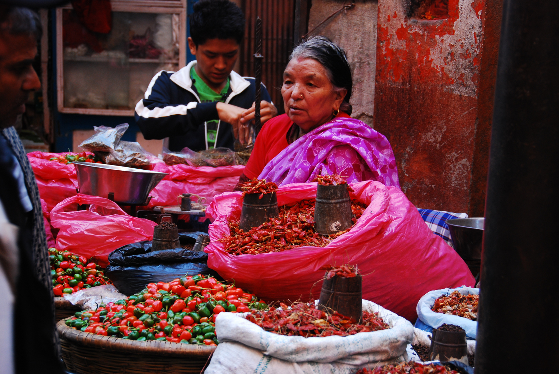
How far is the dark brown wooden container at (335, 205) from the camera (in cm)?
219.1
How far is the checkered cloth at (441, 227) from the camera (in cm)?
336.7
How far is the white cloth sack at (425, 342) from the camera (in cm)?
199.0
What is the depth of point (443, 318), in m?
2.080
